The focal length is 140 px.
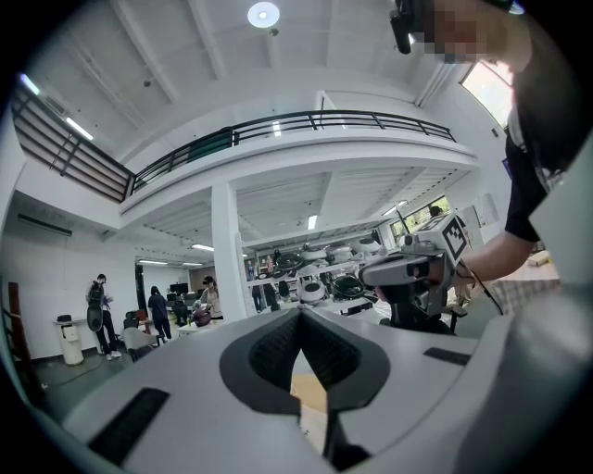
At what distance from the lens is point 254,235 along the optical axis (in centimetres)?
422.4

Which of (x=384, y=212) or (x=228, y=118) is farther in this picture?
(x=384, y=212)

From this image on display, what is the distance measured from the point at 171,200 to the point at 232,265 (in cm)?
132.9

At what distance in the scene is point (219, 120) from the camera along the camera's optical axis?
2812 mm

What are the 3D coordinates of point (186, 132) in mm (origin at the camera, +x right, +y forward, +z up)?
(-3088, 2675, 2925)

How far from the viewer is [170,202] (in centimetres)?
149.3

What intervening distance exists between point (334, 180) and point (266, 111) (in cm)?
330.5

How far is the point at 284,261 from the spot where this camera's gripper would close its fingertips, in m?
1.416

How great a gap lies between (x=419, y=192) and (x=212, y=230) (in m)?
5.080

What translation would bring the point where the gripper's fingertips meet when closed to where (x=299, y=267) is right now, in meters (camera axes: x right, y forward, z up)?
(0.001, 1.347, -0.247)

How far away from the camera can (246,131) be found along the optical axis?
74.31 inches

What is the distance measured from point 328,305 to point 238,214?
2509mm

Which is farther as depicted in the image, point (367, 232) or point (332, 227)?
point (367, 232)

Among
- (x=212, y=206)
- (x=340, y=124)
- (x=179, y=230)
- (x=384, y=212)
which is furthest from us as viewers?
(x=384, y=212)

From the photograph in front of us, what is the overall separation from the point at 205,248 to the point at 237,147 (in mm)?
2927

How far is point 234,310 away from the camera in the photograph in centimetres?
123.4

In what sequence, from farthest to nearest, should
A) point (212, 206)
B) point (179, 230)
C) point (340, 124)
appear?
point (179, 230)
point (340, 124)
point (212, 206)

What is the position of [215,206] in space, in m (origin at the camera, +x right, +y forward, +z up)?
(-0.950, 1.438, 0.363)

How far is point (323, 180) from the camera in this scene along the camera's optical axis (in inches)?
89.97

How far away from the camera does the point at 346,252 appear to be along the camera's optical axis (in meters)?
1.515

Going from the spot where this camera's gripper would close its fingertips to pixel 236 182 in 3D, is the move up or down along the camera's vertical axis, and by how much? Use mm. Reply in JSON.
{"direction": "up", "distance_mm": 747}

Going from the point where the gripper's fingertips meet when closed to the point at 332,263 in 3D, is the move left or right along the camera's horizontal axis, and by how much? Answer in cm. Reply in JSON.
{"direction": "right", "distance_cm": 36.3}

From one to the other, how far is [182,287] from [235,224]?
20.288ft

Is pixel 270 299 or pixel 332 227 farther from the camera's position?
pixel 270 299

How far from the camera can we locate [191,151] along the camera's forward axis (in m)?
1.873

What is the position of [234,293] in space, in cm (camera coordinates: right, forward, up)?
(-63.4, 126.6, -54.9)

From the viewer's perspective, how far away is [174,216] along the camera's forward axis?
7.400ft
